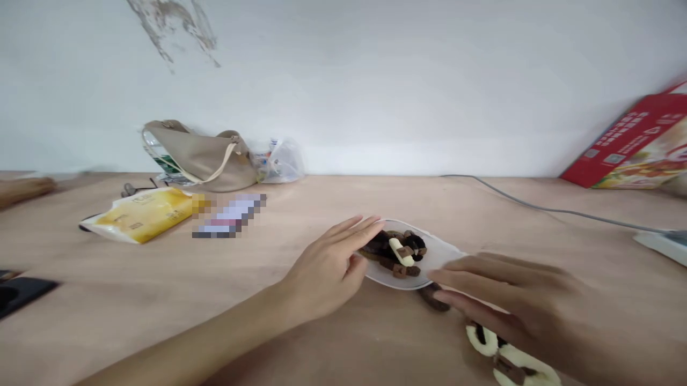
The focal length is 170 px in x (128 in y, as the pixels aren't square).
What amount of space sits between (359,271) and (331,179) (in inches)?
17.00

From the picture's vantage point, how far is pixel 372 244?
0.847 ft

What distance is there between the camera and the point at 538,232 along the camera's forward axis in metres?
0.332

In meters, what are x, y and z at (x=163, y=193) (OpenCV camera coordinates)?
(-0.417, 0.002, 0.376)

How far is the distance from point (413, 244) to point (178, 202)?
1.655 ft

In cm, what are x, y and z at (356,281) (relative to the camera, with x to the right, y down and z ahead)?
(0.5, 10.6, 15.3)

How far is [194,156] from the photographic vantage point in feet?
1.266

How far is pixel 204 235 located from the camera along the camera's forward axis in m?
0.361

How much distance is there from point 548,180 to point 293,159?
2.706 feet

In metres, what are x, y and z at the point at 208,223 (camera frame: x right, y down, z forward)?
(-0.311, 0.088, 0.370)

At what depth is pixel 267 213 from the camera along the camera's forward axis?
0.403m

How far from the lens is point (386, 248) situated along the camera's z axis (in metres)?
0.255

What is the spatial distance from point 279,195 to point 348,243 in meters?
0.363

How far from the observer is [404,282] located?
0.210m

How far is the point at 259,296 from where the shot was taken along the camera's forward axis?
0.485 feet

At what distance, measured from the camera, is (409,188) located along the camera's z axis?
49.1 centimetres
